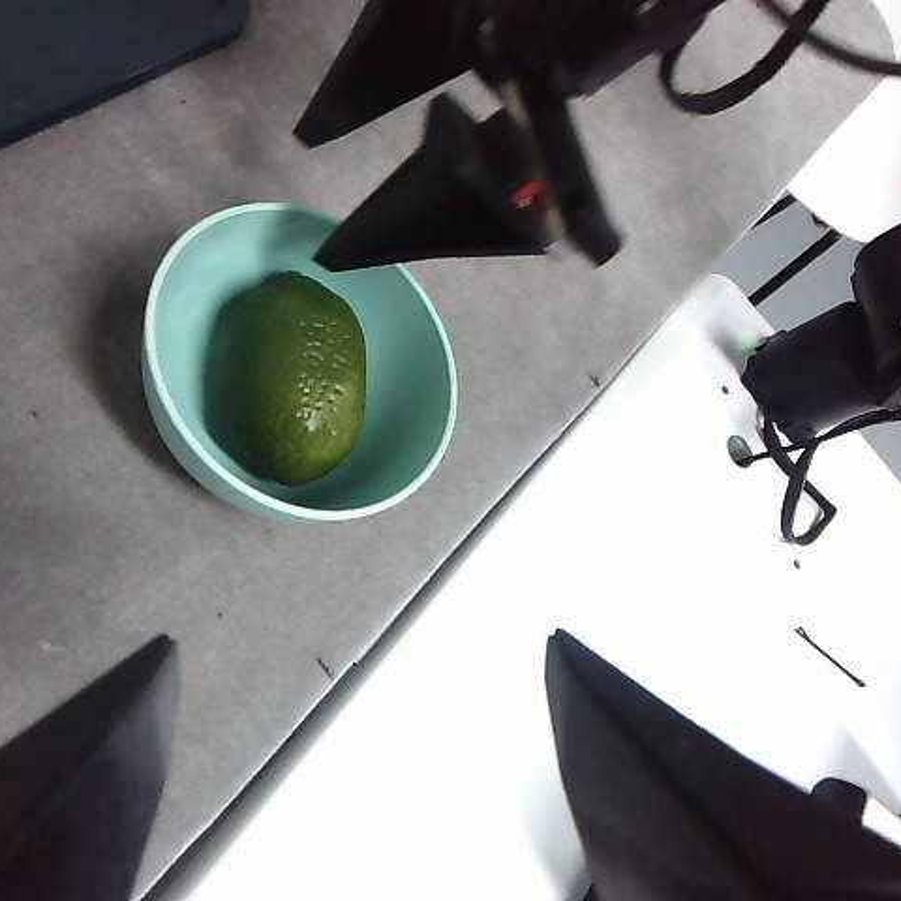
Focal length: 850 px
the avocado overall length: 8 cm
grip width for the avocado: 5 cm
